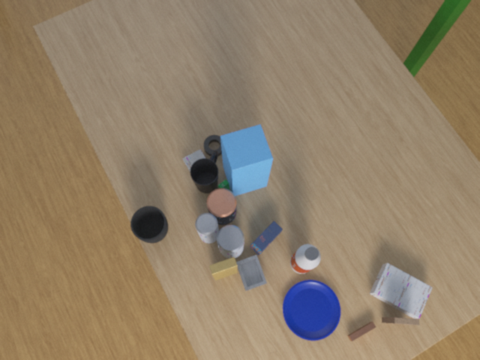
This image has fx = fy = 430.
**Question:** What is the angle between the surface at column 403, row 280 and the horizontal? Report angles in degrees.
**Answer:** approximately 0 degrees

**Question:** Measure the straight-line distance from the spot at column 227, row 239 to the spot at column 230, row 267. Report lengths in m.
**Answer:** approximately 0.085 m

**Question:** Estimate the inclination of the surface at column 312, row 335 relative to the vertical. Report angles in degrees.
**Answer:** approximately 66 degrees

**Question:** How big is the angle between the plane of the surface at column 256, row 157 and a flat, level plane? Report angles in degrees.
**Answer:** approximately 1 degree

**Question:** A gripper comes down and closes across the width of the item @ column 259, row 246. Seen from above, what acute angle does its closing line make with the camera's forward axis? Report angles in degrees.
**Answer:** approximately 46 degrees

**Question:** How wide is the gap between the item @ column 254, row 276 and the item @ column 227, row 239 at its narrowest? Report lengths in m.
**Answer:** approximately 0.013 m

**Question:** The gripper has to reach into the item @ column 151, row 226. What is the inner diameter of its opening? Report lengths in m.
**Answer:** approximately 0.081 m

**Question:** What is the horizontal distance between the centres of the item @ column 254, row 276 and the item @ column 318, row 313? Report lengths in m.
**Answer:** approximately 0.177 m

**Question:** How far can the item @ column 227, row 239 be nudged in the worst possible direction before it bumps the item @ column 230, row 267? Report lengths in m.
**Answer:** approximately 0.018 m

